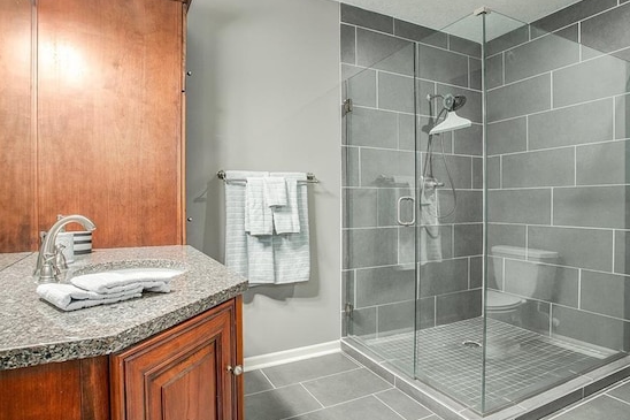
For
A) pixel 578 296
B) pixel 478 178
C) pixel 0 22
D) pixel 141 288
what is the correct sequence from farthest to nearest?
1. pixel 578 296
2. pixel 478 178
3. pixel 0 22
4. pixel 141 288

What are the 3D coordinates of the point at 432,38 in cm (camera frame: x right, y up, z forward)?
(72, 105, 226)

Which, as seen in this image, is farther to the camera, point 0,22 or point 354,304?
point 354,304

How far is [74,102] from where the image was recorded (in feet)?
5.14

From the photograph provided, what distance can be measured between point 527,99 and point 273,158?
1650mm

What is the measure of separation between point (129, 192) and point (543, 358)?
236 centimetres

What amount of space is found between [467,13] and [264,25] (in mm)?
1528

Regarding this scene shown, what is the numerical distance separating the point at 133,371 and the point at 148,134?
1.28 metres

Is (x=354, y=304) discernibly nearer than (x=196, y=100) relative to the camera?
No

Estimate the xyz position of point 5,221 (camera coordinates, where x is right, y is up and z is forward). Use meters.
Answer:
(-1.16, -0.04, 1.35)

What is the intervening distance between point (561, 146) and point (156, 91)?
7.88 feet

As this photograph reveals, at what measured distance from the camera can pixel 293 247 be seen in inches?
92.7

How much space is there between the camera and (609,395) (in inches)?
76.7

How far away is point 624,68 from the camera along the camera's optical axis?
228 centimetres

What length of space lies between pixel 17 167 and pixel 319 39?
1.93 m

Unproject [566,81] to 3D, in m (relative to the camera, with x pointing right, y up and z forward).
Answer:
(1.55, 0.79, 2.29)

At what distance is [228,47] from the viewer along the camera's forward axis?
2.25m

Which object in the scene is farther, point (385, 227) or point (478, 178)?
point (385, 227)

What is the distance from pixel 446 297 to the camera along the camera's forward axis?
2.34 metres

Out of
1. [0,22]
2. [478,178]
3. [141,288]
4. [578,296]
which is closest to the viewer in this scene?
[141,288]

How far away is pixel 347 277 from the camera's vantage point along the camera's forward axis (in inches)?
104

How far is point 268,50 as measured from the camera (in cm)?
237

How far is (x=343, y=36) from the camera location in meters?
2.63
